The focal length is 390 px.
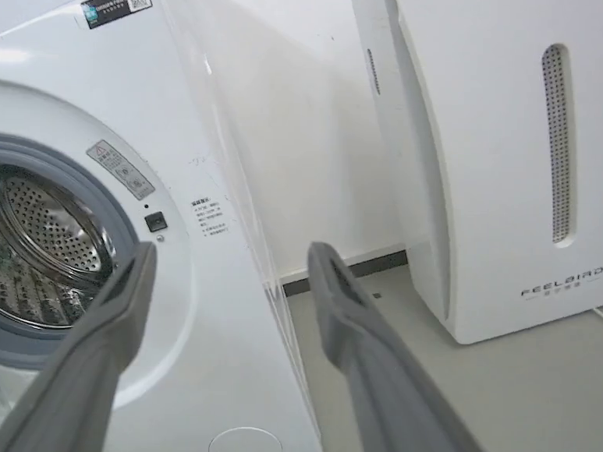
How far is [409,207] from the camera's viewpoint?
2.598 ft

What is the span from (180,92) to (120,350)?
1.149ft

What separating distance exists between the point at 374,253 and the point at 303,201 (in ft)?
0.80

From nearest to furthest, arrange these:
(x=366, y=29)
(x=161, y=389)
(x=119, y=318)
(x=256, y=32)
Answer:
(x=119, y=318), (x=161, y=389), (x=366, y=29), (x=256, y=32)

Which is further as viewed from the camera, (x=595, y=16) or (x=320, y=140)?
(x=320, y=140)

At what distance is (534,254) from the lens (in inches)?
28.16

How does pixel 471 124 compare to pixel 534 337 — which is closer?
pixel 471 124

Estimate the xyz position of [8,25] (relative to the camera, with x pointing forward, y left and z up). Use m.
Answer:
(0.339, 0.294, 0.207)

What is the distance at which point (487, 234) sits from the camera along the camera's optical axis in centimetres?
68.4

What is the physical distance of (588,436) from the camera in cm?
61.0

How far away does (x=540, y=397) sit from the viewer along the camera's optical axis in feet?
2.23

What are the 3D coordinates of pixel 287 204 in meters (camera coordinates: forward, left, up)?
(0.988, 0.038, 0.056)

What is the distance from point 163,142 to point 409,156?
440 mm

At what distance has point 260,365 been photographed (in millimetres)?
532

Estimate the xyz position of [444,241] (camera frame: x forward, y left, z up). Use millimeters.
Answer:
(733, -245, -28)

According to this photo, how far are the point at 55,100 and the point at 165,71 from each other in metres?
0.13

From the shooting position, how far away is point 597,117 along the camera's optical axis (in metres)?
0.62

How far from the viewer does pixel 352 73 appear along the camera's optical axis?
88.8 cm

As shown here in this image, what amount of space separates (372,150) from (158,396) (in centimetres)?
71.4

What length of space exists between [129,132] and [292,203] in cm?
62.5

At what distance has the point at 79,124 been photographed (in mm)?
388

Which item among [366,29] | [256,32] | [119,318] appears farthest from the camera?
[256,32]
